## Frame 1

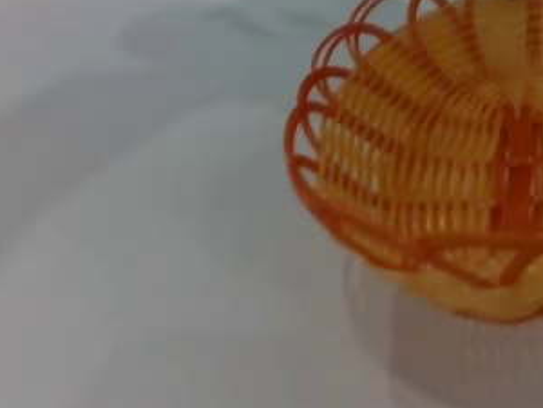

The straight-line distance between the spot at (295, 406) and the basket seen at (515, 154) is 0.12 m.
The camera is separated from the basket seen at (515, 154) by 0.37 m.
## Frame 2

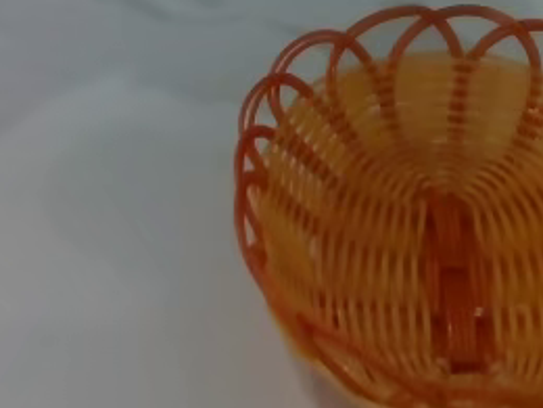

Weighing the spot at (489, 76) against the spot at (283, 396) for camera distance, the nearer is the spot at (283, 396).
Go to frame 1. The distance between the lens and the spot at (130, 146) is 0.44 m.
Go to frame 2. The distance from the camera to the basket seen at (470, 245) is 0.36 m.
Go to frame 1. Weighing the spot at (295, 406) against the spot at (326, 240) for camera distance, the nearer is the spot at (295, 406).
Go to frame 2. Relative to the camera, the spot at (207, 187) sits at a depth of 0.41 m.
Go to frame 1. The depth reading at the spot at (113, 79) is 0.48 m.
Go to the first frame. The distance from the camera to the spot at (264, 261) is 0.37 m.
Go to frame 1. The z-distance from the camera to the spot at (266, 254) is 0.37 m.
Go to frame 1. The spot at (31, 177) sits 0.43 m from the camera.
